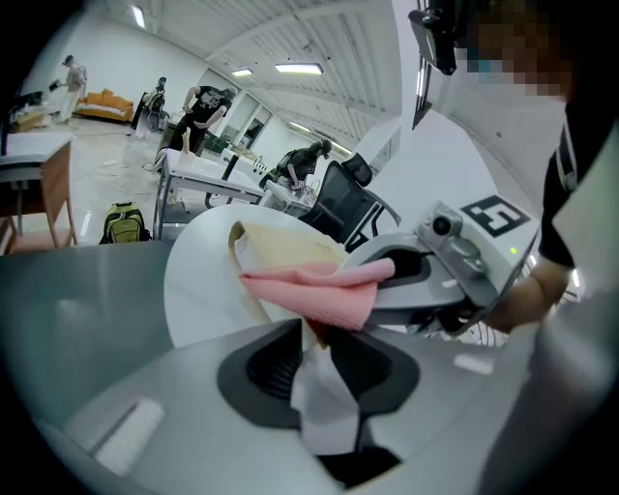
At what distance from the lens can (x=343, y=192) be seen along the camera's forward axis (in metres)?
1.281

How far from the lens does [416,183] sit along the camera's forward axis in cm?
230.3

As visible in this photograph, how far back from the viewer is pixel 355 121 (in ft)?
9.896

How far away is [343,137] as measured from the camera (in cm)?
416.7

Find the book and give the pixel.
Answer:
[291, 254]

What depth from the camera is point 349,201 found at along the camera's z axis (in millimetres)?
1374

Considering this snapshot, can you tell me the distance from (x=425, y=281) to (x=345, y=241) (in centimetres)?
152.2

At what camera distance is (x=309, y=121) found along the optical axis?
4286 mm

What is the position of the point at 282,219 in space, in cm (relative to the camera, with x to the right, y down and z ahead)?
(-9.3, -7.7, 41.5)

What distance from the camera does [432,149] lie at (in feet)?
6.953

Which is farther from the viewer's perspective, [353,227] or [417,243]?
[353,227]

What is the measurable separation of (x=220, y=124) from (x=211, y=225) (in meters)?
7.259

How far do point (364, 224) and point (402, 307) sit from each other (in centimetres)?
154.7

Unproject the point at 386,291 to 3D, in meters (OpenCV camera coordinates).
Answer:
(0.053, 0.034, 0.098)

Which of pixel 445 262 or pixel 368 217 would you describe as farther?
pixel 368 217

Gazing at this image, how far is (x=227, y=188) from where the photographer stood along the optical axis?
884 millimetres

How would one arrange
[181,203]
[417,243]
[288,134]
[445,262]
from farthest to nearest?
1. [288,134]
2. [181,203]
3. [417,243]
4. [445,262]

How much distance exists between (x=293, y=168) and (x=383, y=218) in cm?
137.4
